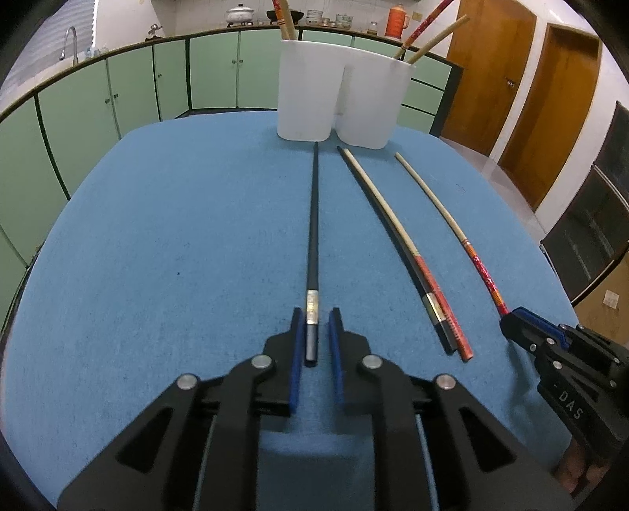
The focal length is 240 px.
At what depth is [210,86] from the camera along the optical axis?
149.7cm

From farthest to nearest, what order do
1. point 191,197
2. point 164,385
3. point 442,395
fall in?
point 191,197 > point 164,385 > point 442,395

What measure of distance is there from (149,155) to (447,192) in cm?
36.1

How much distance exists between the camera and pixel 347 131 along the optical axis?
26.5 cm

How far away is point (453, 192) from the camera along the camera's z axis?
246 mm

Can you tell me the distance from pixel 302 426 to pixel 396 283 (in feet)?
0.340

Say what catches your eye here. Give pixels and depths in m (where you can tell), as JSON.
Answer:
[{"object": "white two-compartment holder", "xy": [338, 90], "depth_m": 0.220}, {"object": "red-handled chopstick", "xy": [397, 228], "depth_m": 0.181}, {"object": "black chopstick", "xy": [315, 220], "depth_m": 0.175}, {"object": "sink tap", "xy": [75, 47]}, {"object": "blue cloth table", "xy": [177, 236], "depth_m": 0.154}]

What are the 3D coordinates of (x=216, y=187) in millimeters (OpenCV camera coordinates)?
(-88, -63, 193)

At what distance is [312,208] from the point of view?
0.601ft

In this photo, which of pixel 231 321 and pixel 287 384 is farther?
pixel 231 321

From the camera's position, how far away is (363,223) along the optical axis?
18.4 centimetres

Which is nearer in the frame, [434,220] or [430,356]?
[430,356]

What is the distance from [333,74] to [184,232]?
0.695 feet

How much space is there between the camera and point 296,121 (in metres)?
0.243

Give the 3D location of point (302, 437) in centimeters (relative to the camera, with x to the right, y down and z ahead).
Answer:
(-0.6, 8.3, 8.9)

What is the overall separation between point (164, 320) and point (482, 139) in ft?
9.912

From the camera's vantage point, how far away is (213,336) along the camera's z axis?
115 millimetres

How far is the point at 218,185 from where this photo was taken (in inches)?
7.66
